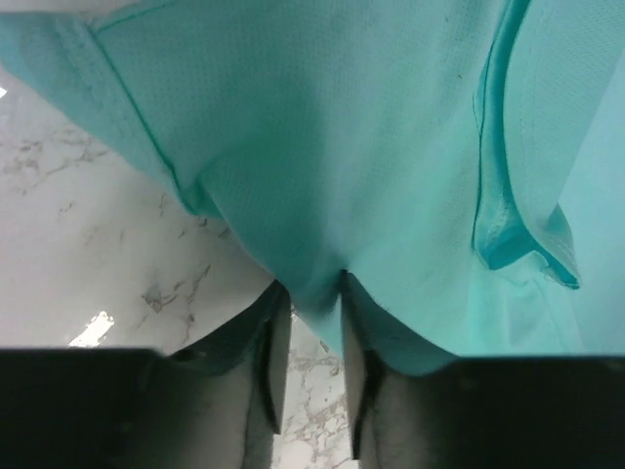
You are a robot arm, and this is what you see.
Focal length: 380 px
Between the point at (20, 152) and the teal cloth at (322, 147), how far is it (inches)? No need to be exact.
That's roughly 3 inches.
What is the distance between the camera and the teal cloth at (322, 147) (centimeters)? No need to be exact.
Approximately 12 centimeters.
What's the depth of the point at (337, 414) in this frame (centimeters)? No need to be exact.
It's 19 centimeters away.
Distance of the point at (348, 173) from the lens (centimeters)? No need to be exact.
13 centimeters or so.
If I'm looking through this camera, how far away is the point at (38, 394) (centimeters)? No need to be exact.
I'd estimate 3 centimeters.
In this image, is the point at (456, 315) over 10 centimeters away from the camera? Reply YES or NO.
YES
